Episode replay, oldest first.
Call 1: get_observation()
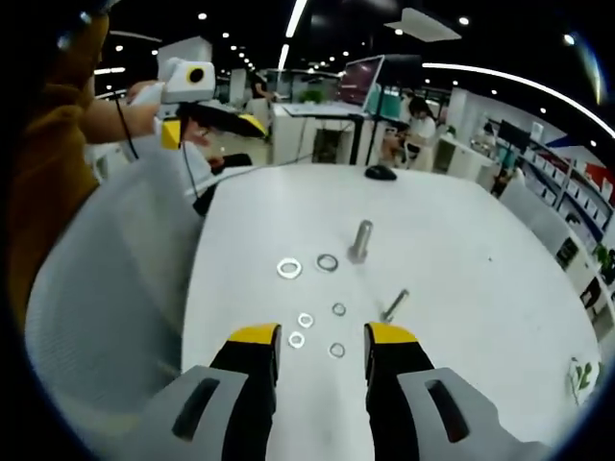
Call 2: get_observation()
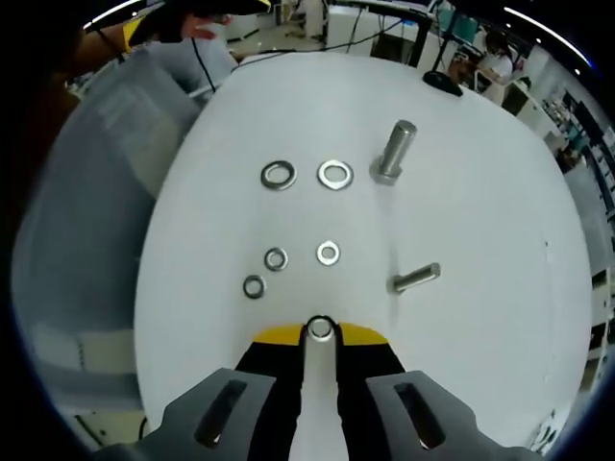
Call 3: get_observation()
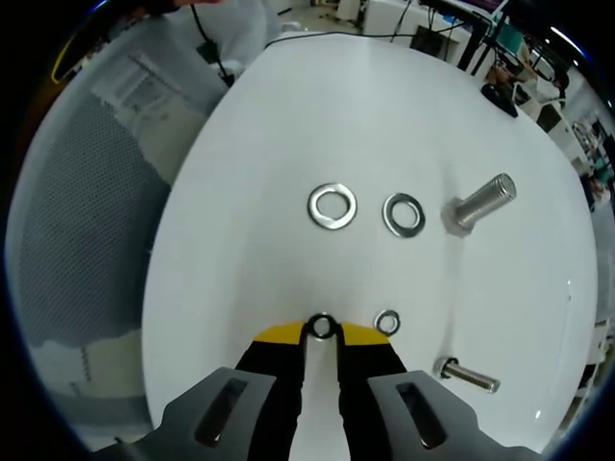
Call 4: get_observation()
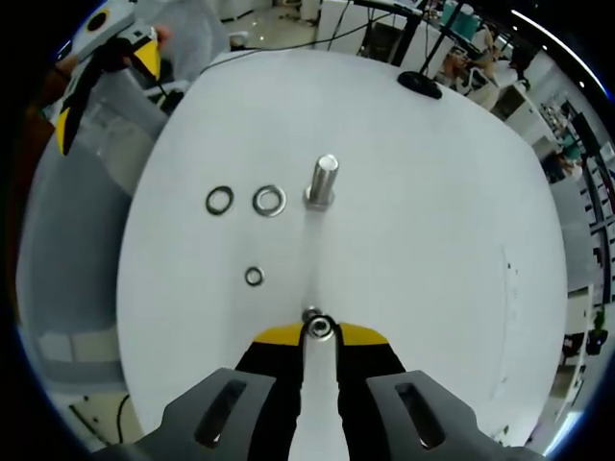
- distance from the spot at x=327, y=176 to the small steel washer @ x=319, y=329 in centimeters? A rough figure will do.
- It comes to 11 cm.
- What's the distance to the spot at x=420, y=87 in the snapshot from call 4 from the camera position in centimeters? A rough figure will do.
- Somewhere near 30 cm.
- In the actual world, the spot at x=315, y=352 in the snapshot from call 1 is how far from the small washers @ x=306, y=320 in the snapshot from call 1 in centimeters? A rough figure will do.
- My estimate is 4 cm.
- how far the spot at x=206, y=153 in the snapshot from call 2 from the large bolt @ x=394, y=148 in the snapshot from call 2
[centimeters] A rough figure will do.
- Best guess: 20 cm.
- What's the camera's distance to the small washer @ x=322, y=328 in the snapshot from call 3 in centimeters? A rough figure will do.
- It's 12 cm away.
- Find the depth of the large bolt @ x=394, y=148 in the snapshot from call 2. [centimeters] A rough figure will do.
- That's 15 cm.
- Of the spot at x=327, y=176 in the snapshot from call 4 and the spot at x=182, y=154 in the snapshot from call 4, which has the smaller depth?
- It looks like the spot at x=327, y=176 in the snapshot from call 4 is nearer.
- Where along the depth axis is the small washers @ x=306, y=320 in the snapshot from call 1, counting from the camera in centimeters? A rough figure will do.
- It's 22 cm away.
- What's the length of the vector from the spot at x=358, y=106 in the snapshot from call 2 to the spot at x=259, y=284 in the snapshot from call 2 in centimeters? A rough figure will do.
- I'd say 26 cm.
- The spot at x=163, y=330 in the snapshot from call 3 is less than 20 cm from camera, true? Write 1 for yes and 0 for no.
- 1
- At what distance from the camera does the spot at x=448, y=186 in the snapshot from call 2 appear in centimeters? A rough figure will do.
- Estimated at 19 cm.
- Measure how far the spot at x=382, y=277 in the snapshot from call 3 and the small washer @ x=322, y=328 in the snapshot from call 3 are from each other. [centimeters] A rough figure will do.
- Looks like 5 cm.
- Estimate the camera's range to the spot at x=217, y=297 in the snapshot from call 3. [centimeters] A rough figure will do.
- I'd estimate 13 cm.
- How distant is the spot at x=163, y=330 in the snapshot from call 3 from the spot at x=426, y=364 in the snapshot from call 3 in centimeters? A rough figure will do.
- 20 cm or so.
